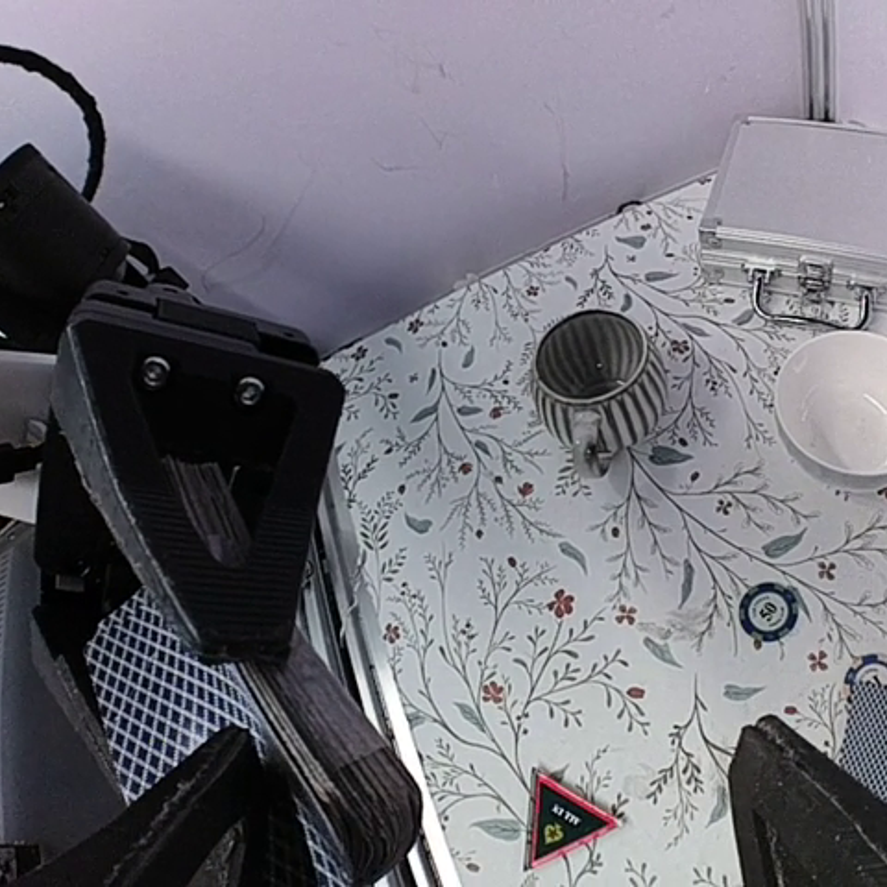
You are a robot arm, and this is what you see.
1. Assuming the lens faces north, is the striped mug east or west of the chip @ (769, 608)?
west
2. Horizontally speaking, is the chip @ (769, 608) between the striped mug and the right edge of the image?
yes
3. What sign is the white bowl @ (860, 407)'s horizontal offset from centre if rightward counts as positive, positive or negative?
positive
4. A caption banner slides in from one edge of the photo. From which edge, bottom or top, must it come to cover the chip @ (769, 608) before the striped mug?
bottom
